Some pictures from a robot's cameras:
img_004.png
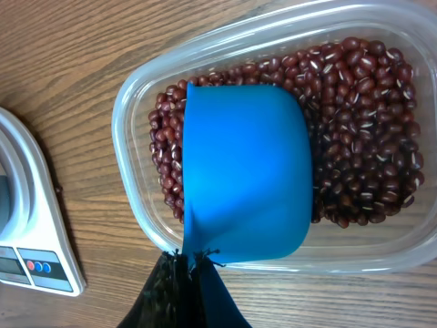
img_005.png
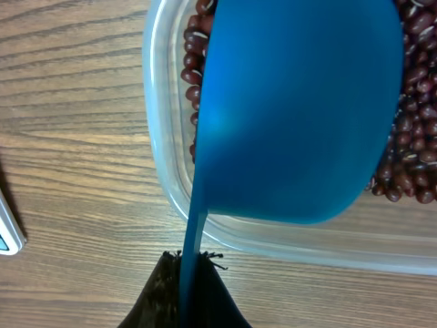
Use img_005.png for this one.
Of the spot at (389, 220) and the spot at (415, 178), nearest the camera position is the spot at (415, 178).
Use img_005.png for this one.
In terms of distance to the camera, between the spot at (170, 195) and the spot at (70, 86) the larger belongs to the spot at (70, 86).
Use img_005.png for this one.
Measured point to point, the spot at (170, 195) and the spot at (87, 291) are 21.5 cm apart.
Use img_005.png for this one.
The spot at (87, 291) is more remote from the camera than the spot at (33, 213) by 3.8 cm.
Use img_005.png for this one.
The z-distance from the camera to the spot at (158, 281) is 7.0 cm.
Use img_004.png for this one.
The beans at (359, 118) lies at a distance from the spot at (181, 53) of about 9.0 cm.
